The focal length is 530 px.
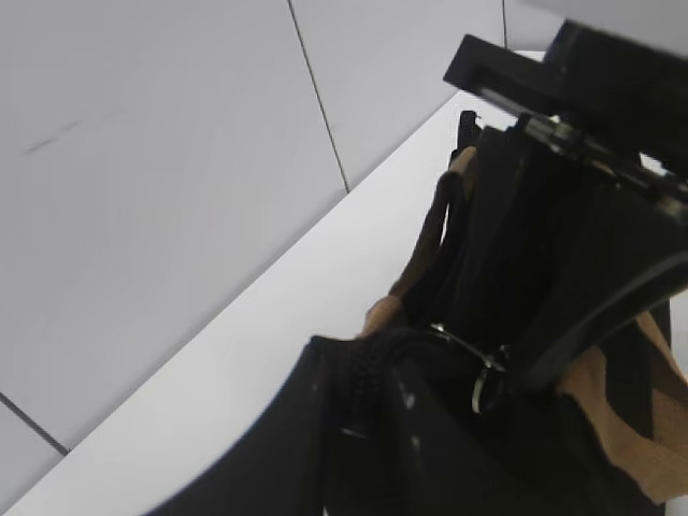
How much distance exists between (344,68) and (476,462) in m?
0.532

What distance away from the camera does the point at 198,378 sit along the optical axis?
0.461 metres

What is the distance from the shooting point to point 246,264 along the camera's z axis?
21.39 inches

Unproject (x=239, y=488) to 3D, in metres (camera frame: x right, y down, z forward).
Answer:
(-0.014, 0.031, 0.067)

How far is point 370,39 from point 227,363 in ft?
1.210

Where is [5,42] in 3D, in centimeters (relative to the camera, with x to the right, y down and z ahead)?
(-21.9, -12.9, 34.0)

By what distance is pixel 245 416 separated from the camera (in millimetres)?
421

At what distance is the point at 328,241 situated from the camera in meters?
0.550

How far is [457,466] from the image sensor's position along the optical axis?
2.88 inches

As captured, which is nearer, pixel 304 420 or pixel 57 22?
pixel 304 420

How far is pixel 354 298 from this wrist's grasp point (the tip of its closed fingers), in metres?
0.364

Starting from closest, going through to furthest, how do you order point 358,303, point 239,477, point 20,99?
1. point 239,477
2. point 20,99
3. point 358,303

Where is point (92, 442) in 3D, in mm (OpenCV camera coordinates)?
(-212, 166, 444)

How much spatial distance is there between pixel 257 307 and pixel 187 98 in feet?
0.658

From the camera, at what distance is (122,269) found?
451 millimetres

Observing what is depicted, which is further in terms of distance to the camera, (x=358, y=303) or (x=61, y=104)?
(x=358, y=303)

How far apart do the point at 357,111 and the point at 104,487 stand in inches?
16.98

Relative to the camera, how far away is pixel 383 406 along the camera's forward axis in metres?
0.099

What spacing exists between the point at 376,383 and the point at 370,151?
1.783 feet

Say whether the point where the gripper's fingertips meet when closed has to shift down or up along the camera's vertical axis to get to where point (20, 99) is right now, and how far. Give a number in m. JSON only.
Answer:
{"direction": "up", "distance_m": 0.128}

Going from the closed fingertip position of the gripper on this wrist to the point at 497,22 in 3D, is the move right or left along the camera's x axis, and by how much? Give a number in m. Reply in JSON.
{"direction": "right", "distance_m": 0.206}

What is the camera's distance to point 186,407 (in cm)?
44.1

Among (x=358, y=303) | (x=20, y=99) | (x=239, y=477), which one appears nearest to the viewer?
(x=239, y=477)

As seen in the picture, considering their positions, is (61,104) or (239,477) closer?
(239,477)

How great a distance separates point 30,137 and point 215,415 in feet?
0.810

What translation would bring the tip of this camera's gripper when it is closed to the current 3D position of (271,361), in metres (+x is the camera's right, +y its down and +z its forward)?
(-0.068, 0.070, 0.335)

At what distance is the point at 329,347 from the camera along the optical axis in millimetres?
114
